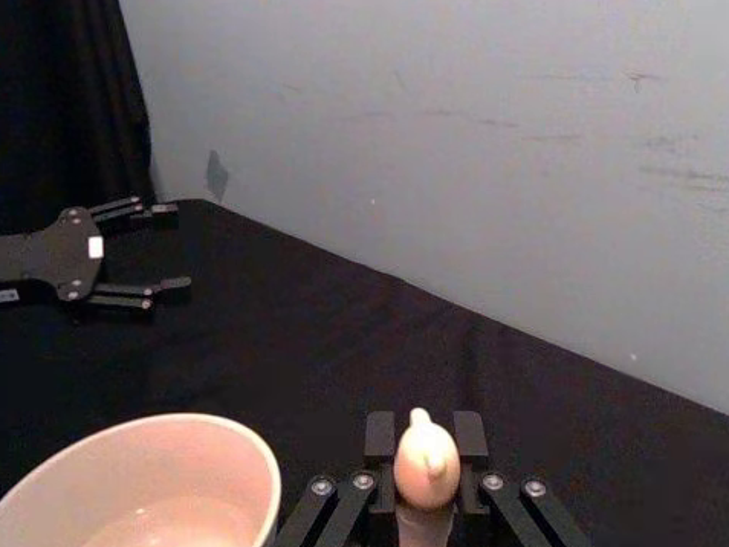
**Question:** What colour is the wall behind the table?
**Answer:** The wall is light grey.

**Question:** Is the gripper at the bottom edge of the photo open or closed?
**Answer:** It is closed around a pinkish object.

**Question:** Between the spot at (77, 220) and the cup seen at (124, 515), how far is it? I need it in mm. Answer in JSON.
**Answer:** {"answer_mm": 196}

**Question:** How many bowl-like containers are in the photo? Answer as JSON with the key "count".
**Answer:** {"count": 1}

